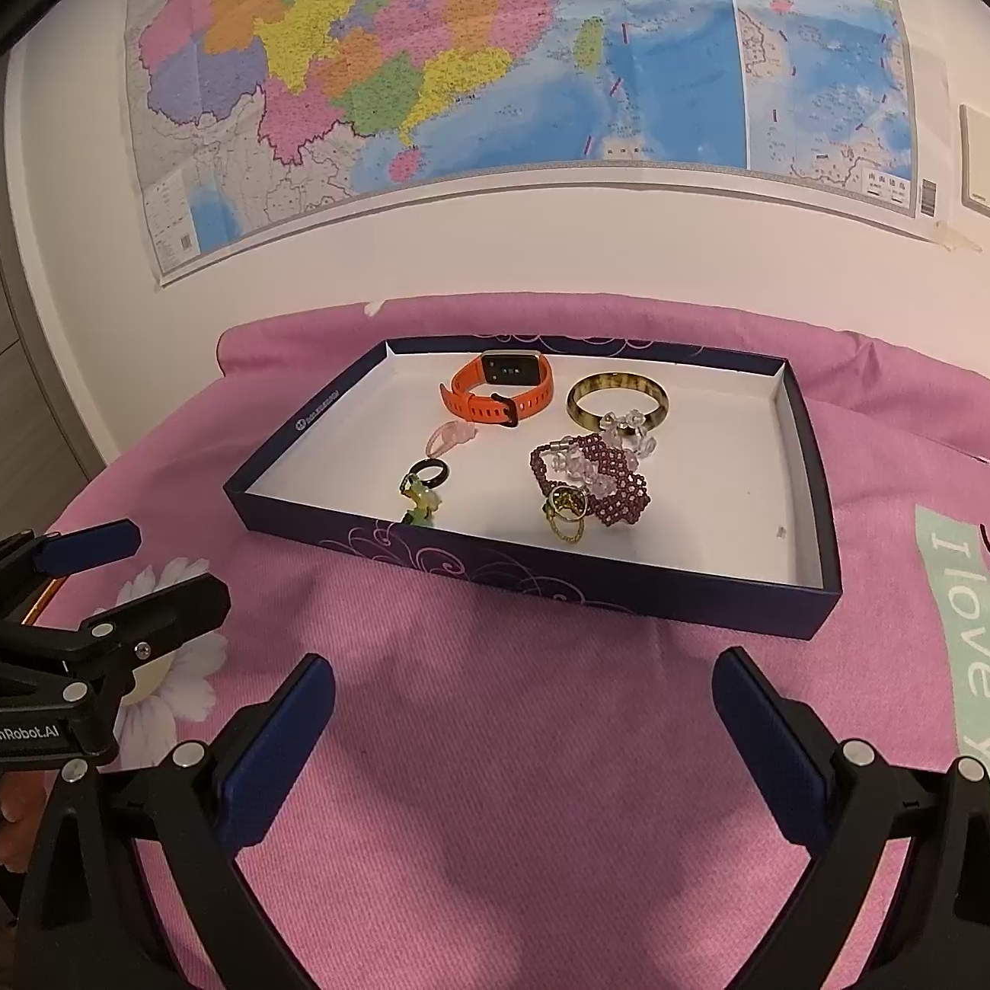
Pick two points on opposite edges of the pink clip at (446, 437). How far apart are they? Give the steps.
Real span: about 3.2 cm
Edges: (426, 449), (473, 422)
Span in the image = sqrt((473 - 426)^2 + (449 - 422)^2) = 54 px
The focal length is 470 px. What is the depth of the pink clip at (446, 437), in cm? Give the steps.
Depth = focal length * real span / span in the image = 470 * 3.2 / 54 = 27.9 cm
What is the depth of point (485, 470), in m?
0.25
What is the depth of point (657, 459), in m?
0.24
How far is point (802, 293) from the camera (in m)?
0.27
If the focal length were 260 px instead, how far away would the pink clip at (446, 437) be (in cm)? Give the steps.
Depth = focal length * real span / span in the image = 260 * 3.2 / 54 = 15.4 cm
